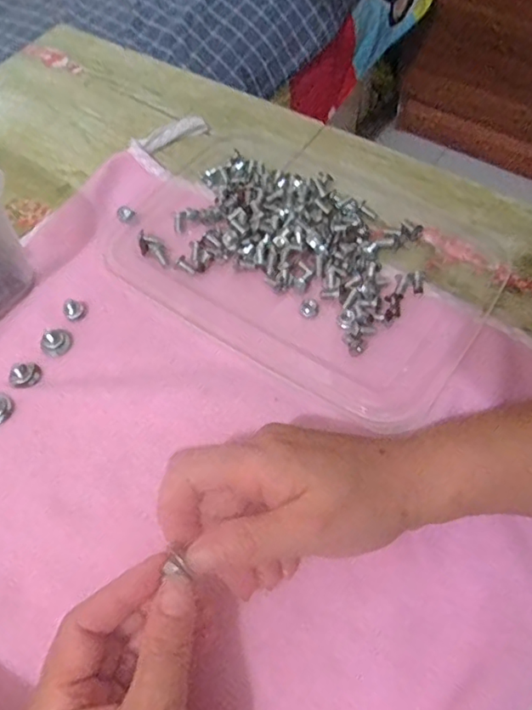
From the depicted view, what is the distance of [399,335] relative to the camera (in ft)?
1.08

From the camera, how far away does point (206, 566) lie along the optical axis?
230 mm

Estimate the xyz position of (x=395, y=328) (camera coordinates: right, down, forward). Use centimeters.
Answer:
(7.6, -1.6, 32.9)

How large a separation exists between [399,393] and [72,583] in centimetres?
19.4

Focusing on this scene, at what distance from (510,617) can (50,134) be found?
45.2cm

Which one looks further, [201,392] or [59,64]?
[59,64]

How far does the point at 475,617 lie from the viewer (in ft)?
0.83

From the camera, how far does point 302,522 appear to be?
226 millimetres

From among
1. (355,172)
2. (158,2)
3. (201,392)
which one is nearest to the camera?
(201,392)

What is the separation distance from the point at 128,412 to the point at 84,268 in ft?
0.37

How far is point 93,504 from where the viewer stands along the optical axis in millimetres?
295

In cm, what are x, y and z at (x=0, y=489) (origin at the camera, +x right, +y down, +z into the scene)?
(-14.2, 7.2, 30.2)

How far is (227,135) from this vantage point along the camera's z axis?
1.414 feet

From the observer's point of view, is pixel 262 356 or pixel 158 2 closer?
pixel 262 356

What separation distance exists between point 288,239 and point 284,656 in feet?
0.76

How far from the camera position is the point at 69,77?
48.9cm

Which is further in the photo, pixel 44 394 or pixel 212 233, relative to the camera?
pixel 212 233

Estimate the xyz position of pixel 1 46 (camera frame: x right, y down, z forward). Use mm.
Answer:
(-323, -377, 688)

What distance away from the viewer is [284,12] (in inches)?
29.54

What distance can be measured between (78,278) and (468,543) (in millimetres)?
278

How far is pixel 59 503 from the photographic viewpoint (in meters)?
0.30

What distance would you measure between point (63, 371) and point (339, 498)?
0.19 metres

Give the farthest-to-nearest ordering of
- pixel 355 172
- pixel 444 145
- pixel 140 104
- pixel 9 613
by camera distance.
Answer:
1. pixel 444 145
2. pixel 140 104
3. pixel 355 172
4. pixel 9 613
